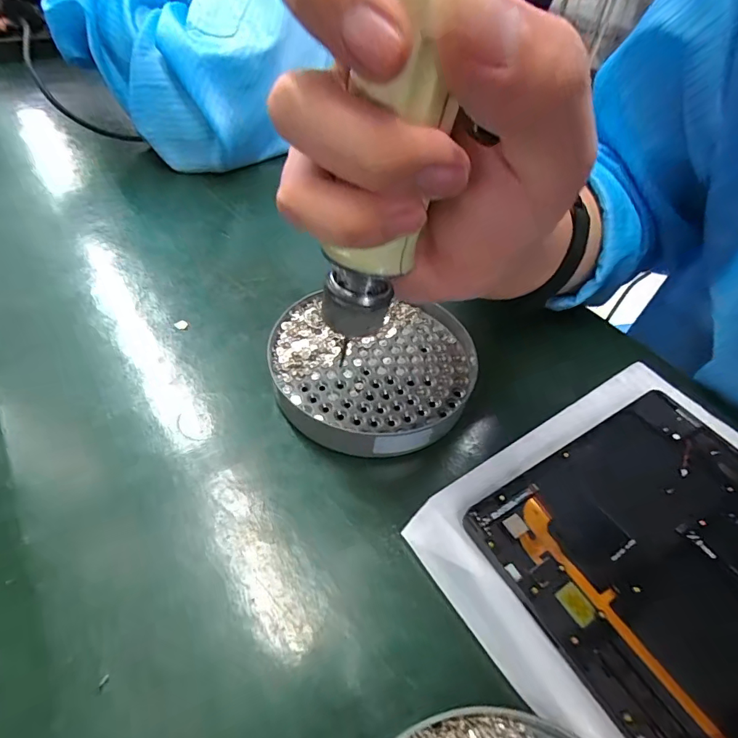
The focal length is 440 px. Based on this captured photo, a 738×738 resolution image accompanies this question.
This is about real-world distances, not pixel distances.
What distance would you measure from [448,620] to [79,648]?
137 millimetres

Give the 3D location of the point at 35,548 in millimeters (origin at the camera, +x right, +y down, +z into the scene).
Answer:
(-137, 74, 180)

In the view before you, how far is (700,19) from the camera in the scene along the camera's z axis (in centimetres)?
20.0

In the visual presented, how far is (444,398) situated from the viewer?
23.8cm

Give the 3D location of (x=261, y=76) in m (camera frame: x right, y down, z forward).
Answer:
(-0.091, -0.249, 0.373)

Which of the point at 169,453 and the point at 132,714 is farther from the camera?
the point at 169,453

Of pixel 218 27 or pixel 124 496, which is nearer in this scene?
pixel 124 496

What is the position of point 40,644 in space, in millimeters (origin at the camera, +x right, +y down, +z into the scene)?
(-119, 100, 159)

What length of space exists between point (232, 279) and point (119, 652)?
22.7 centimetres

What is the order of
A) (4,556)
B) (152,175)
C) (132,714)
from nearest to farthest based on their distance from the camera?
1. (132,714)
2. (4,556)
3. (152,175)

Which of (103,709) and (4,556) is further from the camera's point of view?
(4,556)

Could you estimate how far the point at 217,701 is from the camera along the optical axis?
0.152m

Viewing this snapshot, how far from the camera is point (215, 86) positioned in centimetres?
35.6

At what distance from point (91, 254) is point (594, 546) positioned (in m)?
0.363

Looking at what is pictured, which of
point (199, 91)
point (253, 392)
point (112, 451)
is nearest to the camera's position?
point (112, 451)

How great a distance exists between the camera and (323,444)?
225 mm

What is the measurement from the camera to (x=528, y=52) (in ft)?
0.284

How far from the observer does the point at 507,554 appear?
0.188 m

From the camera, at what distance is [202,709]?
15.0 cm

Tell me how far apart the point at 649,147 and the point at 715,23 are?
64 mm

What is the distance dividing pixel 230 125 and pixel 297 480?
32.4 centimetres

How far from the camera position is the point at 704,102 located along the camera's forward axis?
216 millimetres

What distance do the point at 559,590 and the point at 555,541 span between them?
0.067 feet
